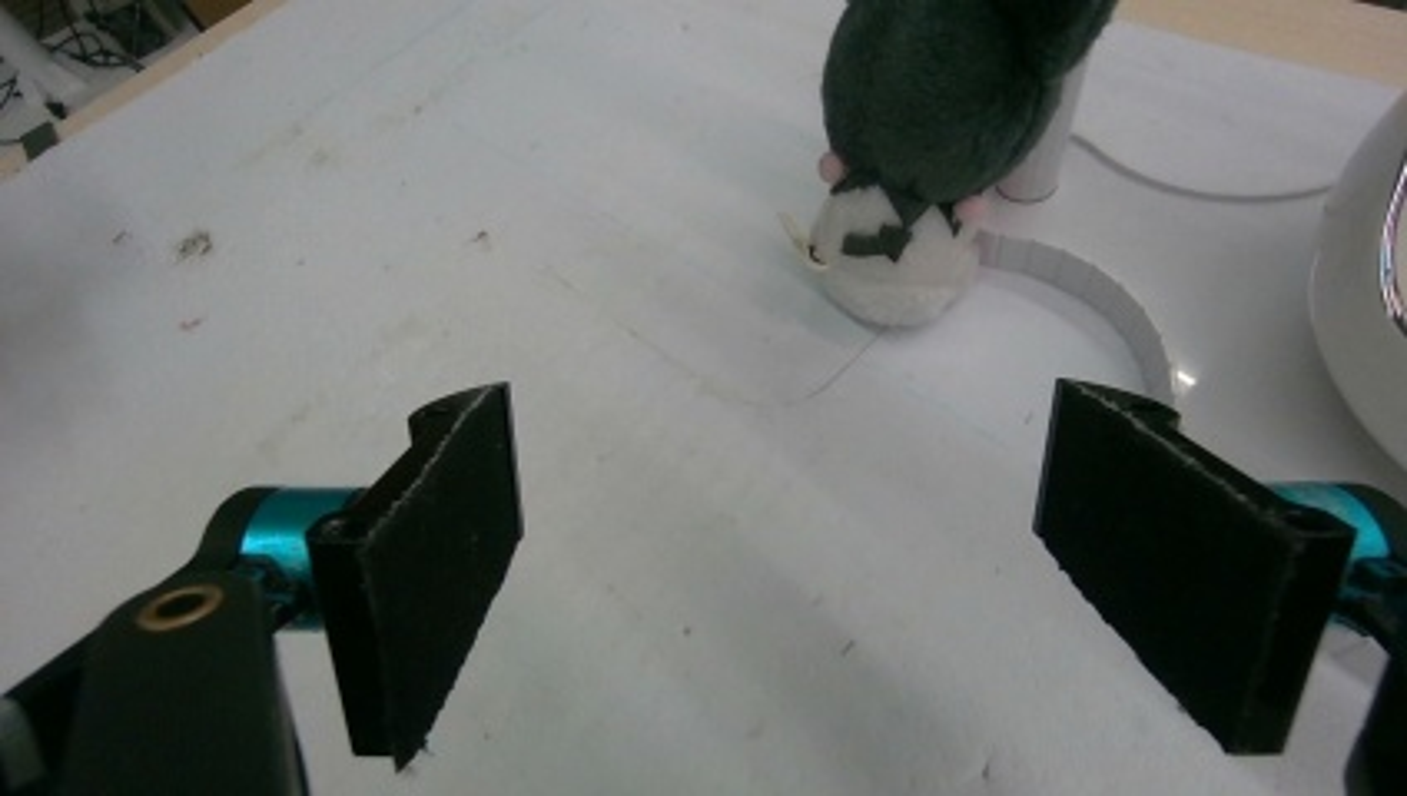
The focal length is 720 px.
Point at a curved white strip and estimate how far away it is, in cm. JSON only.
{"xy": [1090, 283], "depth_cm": 23.0}
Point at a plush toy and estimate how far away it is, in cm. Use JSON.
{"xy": [940, 104], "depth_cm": 17.6}
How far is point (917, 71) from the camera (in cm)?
17.5
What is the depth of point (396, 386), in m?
0.27
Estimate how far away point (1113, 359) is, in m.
0.22
